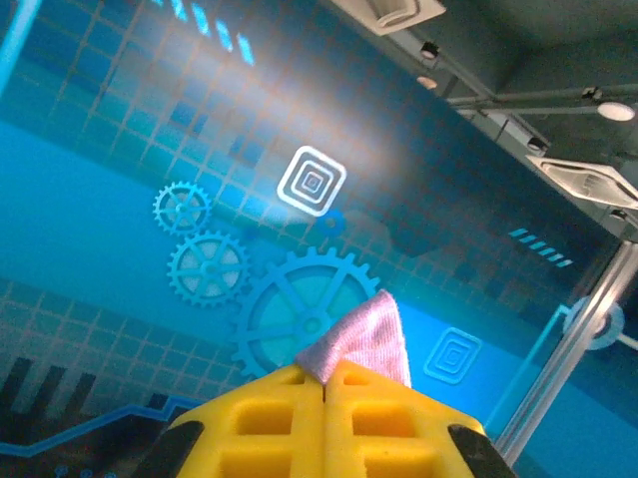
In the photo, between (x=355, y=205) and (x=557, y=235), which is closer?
(x=355, y=205)

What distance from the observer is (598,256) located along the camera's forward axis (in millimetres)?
854

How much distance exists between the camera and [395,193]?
0.656 m

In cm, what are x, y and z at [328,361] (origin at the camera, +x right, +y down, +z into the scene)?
(0.2, 2.5, 7.8)

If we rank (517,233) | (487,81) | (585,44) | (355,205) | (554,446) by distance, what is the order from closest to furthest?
(355,205) < (517,233) < (554,446) < (585,44) < (487,81)

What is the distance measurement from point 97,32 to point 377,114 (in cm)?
39.0

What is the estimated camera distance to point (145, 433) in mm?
633

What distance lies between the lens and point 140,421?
0.624m

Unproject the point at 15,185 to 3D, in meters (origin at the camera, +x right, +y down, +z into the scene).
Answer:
(-0.380, -0.068, 0.482)

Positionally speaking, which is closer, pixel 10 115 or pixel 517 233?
pixel 10 115

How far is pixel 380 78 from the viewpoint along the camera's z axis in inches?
23.24

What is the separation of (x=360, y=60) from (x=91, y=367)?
609 millimetres

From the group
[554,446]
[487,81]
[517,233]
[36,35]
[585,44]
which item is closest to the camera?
[36,35]

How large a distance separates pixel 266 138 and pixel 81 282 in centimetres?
33.0

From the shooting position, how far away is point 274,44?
53.0cm

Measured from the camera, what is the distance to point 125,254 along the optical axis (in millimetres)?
548

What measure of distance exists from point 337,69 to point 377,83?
0.068 metres

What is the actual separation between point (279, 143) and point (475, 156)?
0.354 m

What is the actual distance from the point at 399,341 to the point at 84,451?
0.726 metres

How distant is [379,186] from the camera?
25.33 inches

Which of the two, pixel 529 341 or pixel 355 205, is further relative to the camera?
pixel 529 341

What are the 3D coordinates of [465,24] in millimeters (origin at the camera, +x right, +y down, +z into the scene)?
(1182, -1729, 3094)

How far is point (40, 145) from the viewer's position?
1.569ft
